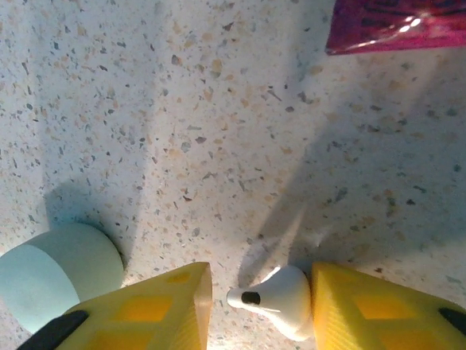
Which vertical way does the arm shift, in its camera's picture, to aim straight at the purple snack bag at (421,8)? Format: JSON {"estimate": "up"}
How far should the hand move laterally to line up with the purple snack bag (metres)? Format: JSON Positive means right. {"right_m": 0.023}
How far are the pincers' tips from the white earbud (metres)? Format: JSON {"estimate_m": 0.011}
